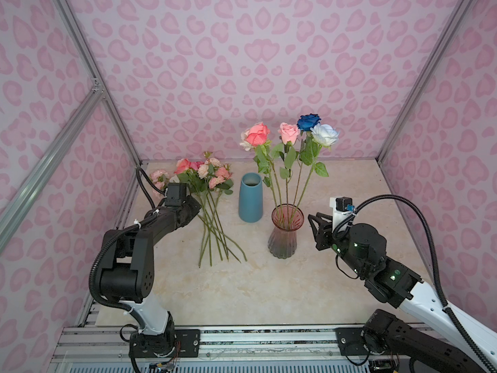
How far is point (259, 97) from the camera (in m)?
1.02
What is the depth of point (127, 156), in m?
1.20
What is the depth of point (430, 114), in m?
0.95
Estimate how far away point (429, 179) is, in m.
0.96
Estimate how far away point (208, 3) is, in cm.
78.6
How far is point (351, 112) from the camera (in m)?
1.07
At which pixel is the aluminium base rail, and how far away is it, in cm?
(193, 349), 73.5 cm
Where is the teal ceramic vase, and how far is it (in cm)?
(250, 196), 91.2 cm
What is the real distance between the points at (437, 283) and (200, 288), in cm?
65.7
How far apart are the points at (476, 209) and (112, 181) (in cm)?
129.9
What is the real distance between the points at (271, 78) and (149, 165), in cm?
70.2
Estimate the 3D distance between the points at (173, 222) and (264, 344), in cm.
45.8
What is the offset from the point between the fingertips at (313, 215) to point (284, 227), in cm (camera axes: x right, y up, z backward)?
-7.9, -3.9, -1.4
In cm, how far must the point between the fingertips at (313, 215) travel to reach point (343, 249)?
14.6
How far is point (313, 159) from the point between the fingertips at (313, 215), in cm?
16.0
